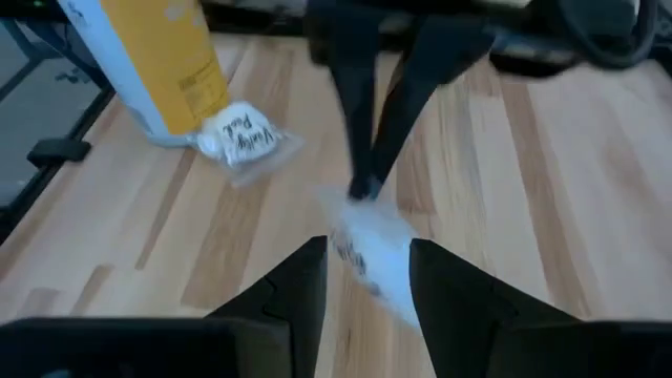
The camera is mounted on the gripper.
Of the surface at [135, 32] and the surface at [314, 113], which is a longer way from the camera? Reply in plain English. That's the surface at [314, 113].
From this vantage point, how far off is the surface at [207, 118], in mm? Reply in plain English. It's roughly 373 mm from the lens.
Looking at this photo, is the surface at [120, 82] or the surface at [21, 147] farther from where the picture was taken? Reply in plain English. The surface at [21, 147], it's more distant.
